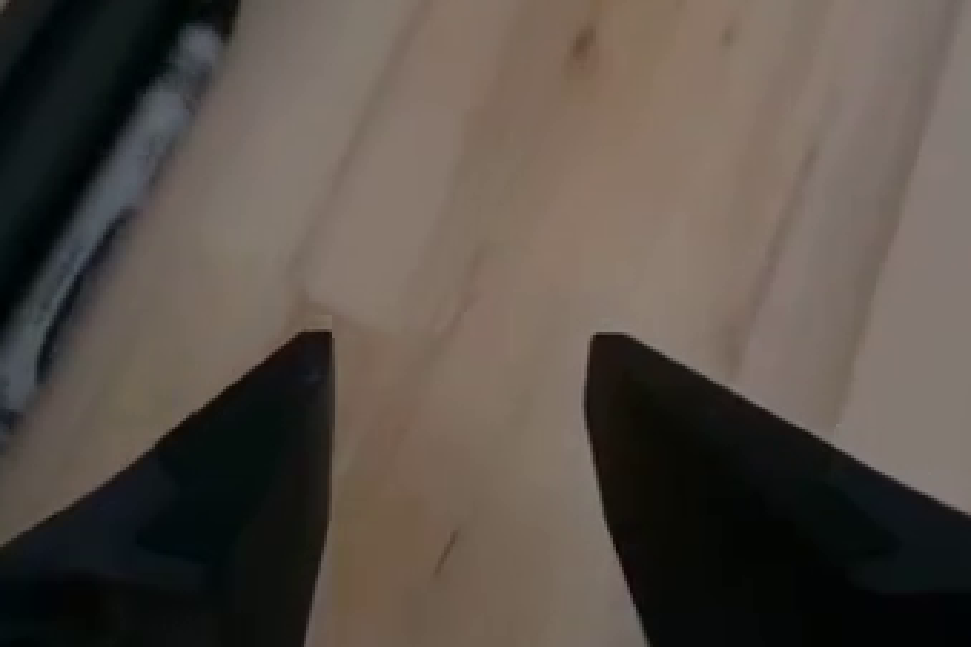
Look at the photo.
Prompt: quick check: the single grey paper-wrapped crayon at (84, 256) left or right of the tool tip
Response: Left, I think.

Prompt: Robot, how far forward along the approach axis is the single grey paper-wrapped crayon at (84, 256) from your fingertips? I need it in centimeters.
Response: 3.0 cm in the pointing direction.

